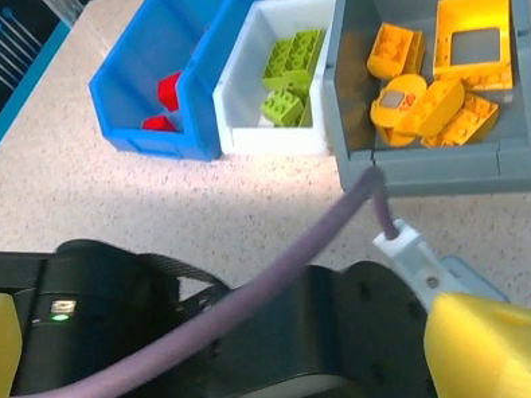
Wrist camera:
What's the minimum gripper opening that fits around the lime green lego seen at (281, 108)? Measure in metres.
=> 0.042 m
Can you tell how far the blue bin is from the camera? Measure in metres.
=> 0.735 m
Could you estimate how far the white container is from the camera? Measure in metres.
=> 0.613 m
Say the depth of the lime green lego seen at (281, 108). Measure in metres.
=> 0.539 m
